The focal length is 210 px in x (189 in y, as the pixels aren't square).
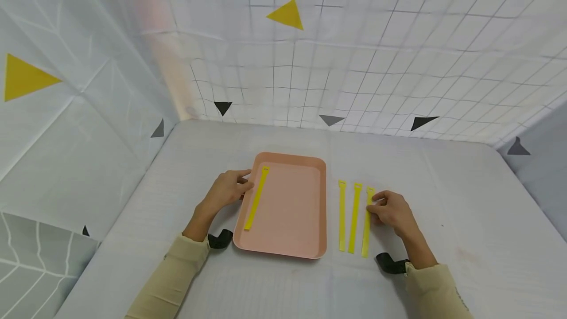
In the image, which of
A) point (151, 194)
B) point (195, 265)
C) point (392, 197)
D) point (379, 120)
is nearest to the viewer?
point (195, 265)

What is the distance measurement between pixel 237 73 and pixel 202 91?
0.14m

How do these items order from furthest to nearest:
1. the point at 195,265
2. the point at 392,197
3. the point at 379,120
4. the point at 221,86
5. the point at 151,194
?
1. the point at 379,120
2. the point at 221,86
3. the point at 151,194
4. the point at 392,197
5. the point at 195,265

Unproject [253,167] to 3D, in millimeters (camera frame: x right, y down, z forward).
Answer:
(-60, 18, 528)

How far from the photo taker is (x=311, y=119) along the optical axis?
2.096ft

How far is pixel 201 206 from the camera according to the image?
1.290 ft

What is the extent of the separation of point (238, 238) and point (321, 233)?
177 millimetres

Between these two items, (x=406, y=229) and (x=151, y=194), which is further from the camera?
(x=151, y=194)

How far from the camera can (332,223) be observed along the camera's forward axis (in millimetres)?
484

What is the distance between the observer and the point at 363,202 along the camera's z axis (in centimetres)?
51.3

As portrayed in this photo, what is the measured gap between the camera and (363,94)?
0.55m

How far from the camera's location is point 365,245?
45.0 centimetres

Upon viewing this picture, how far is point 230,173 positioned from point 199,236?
0.14m

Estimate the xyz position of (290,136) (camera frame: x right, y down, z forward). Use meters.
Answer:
(0.041, -0.086, 0.667)

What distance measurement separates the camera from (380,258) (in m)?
0.42

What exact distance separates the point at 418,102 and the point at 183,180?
25.64 inches

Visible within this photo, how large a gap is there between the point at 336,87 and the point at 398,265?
0.45 m

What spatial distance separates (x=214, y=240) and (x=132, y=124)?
1.065 feet

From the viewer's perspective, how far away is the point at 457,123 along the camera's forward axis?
1.980 feet

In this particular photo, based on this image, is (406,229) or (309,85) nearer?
(406,229)

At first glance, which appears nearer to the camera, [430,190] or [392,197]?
[392,197]

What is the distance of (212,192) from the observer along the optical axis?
0.41 meters

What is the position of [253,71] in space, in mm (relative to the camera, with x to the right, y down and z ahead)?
(-56, -235, 501)
